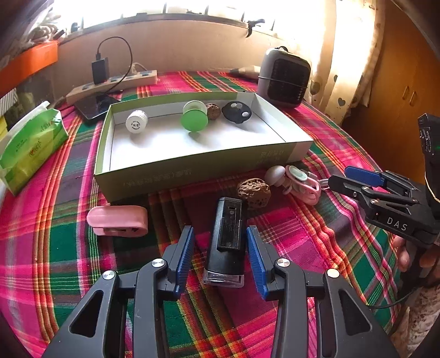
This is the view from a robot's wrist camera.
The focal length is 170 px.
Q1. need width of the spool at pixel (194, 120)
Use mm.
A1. 32 mm

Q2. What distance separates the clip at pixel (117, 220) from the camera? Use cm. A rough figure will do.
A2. 10 cm

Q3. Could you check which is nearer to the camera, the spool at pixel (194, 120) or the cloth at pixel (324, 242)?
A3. the cloth

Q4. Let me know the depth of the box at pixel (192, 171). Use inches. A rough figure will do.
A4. 6 in

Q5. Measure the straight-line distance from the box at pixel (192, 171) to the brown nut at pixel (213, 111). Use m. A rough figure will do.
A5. 0.12 m

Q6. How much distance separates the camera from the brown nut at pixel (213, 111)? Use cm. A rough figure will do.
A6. 22 cm

